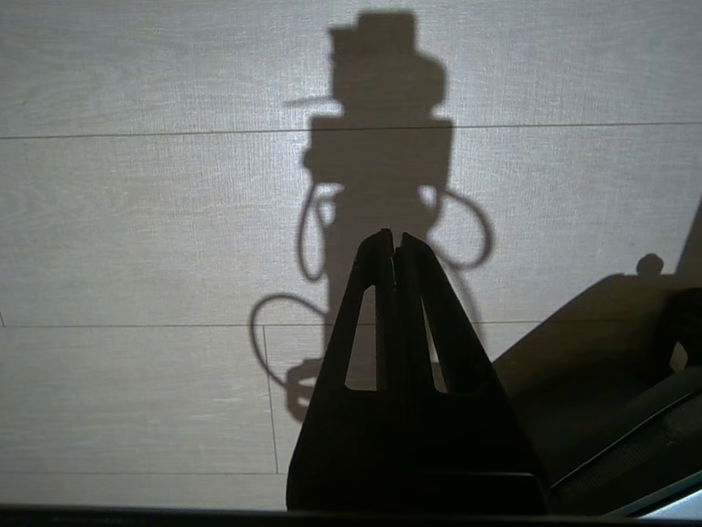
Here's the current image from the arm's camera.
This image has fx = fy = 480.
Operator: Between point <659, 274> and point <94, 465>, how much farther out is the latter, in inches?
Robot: 4.0
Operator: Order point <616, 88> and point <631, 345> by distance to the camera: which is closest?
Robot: point <616, 88>
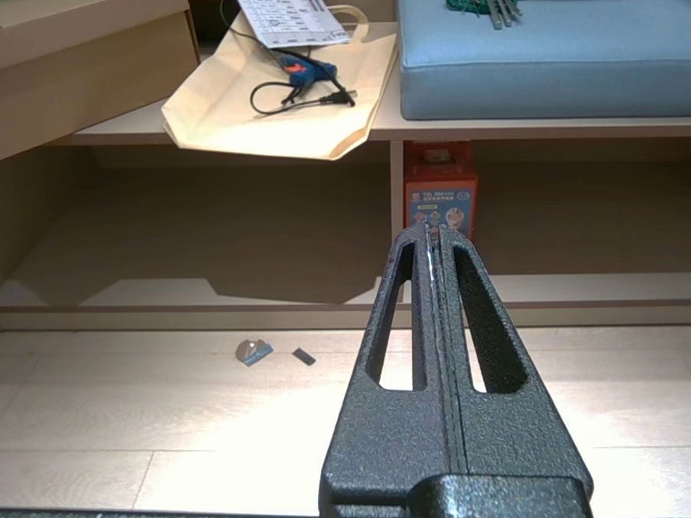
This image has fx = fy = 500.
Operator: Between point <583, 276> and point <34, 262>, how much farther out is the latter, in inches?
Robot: 6.1
